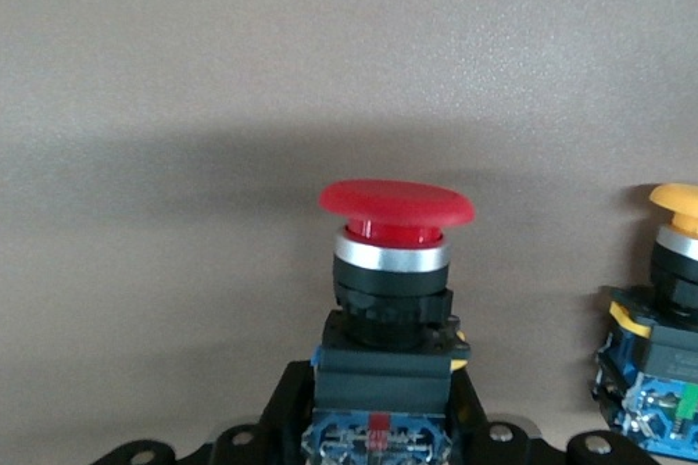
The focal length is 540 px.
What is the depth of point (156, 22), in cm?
16.4
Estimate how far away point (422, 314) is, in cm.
12.9
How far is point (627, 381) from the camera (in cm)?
15.5
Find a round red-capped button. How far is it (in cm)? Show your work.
Position in the image: (392, 213)
Opposite edges: (324, 209), (472, 219)
Size in the image = sqrt((472 - 324)^2 + (219 - 209)^2) = 148 px
Real size ≈ 3.6 cm
Depth = focal length * real size / size in the image = 540 * 3.6 / 148 = 13.1 cm
